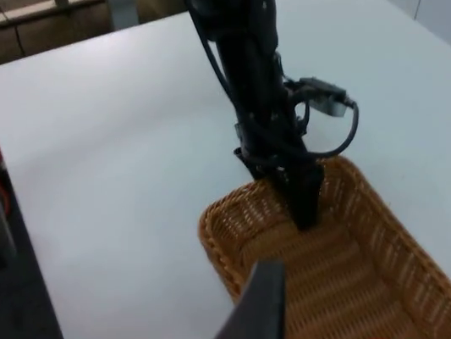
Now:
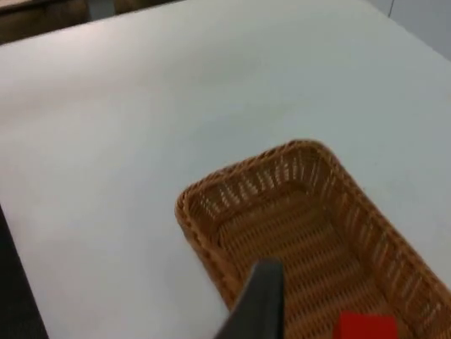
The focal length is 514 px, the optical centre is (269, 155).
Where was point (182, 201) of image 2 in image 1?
[204, 220]
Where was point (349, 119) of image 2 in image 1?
[374, 129]
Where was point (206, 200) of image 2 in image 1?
[228, 218]
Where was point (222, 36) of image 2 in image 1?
hidden
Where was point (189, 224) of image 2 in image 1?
[212, 244]
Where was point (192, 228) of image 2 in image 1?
[215, 248]
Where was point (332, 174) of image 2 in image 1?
[357, 190]
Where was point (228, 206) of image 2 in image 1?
[250, 224]
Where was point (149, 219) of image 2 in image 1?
[171, 237]
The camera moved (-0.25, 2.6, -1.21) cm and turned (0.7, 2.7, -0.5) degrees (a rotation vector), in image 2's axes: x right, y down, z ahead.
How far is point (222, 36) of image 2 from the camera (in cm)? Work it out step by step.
Same point in image 1: hidden, so can't triangulate
Depth ≈ 86.3 cm
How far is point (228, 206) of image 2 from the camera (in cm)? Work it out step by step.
Same point in image 1: (250, 224)
Lens distortion: small
Corrected for the turn = (250, 224) rotated by (-0.7, -2.7, 0.5) degrees = (225, 230)
Shift in y = 230 - 206 = 24 px
Pixels from centre = 230 - 155 = 75 px
Depth = (focal length · move down - pixels from centre · move ahead) / shift = (514 · 2.6 - 75 · (-1.21)) / 24 = (1336.4 - (-90.75)) / 24 = 1427.15 / 24 = 59.5 cm
